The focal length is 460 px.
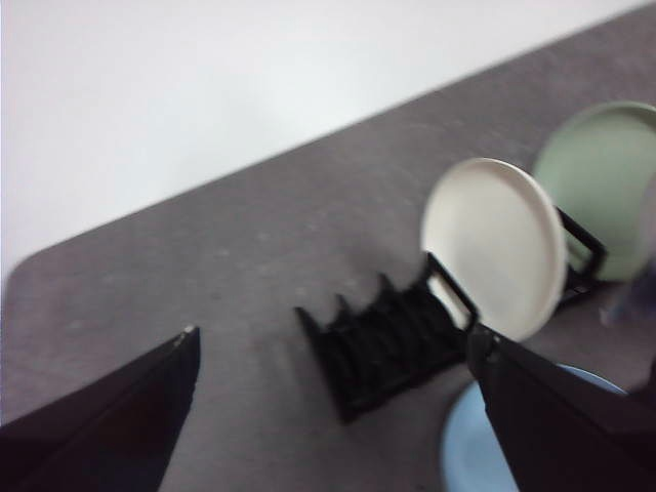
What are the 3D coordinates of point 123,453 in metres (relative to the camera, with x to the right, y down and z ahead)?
(-0.042, 0.041, 0.092)

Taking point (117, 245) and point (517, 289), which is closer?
point (517, 289)

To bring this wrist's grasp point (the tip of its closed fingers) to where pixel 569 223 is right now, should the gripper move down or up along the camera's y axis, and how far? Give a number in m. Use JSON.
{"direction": "up", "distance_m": 0.053}

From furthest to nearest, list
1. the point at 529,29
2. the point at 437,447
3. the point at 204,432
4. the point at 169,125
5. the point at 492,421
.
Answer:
the point at 529,29 → the point at 169,125 → the point at 204,432 → the point at 437,447 → the point at 492,421

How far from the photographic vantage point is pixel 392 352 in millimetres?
527

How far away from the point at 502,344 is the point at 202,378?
53.7 cm

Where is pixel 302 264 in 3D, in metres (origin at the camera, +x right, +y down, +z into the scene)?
(-0.048, 0.027, 0.680)

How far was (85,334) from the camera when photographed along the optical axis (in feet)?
2.235

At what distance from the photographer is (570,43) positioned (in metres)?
0.910

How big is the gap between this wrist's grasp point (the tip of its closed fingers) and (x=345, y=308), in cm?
43.5

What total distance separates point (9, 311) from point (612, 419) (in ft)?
2.904

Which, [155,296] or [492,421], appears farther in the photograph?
[155,296]

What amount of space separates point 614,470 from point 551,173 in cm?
56.6

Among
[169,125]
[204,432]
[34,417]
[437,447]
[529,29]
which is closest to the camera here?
[34,417]

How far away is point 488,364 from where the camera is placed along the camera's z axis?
0.119m

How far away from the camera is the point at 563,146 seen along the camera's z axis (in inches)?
22.31

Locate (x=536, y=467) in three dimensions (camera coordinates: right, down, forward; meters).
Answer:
(0.042, 0.047, 0.099)

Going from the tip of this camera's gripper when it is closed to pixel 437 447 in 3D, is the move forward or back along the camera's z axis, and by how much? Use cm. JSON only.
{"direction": "forward", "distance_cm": 34.3}

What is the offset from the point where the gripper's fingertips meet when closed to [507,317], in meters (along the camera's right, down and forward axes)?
(0.182, 0.048, 0.360)

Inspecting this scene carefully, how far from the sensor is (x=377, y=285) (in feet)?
2.061

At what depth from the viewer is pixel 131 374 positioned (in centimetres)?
10.0

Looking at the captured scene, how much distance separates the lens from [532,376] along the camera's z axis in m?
0.099

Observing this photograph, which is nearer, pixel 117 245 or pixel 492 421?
pixel 492 421

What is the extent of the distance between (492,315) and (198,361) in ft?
1.428

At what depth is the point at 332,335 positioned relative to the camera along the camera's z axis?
55.3 centimetres

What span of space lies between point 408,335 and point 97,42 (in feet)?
1.908

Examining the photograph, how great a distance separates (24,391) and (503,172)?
0.677 metres
